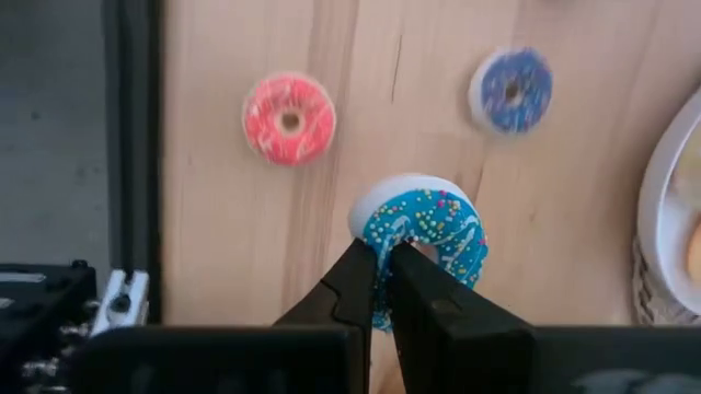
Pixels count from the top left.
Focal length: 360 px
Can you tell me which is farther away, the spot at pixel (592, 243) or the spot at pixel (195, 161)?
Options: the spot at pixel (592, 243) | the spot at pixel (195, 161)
the spot at pixel (592, 243)
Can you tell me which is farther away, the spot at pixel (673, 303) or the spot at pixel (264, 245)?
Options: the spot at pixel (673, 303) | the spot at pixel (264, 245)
the spot at pixel (673, 303)
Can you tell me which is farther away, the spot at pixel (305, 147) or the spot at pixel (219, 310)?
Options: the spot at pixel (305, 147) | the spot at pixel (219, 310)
the spot at pixel (219, 310)
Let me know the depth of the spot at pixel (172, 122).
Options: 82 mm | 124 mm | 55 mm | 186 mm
186 mm
